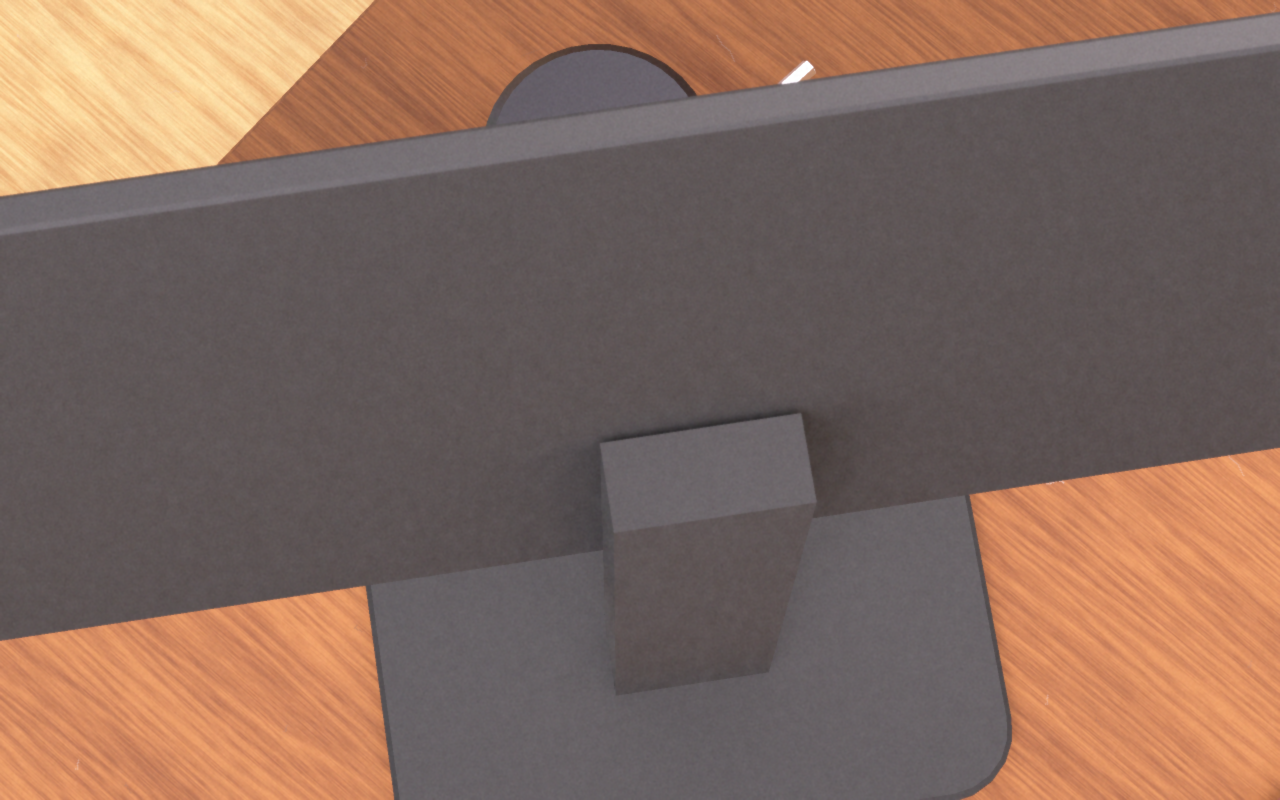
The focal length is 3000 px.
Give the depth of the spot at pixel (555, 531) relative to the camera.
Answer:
around 91.1cm
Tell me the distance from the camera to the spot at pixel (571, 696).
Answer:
around 106.2cm
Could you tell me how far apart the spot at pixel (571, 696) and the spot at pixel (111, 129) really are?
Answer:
around 108.3cm
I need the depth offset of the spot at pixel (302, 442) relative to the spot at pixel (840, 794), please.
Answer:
around -28.9cm
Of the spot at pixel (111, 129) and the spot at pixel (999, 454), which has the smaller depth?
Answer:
the spot at pixel (999, 454)
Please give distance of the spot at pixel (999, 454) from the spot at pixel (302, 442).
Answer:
around 23.9cm
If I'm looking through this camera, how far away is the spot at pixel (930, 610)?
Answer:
around 107.1cm
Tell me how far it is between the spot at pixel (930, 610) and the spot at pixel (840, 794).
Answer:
around 7.4cm
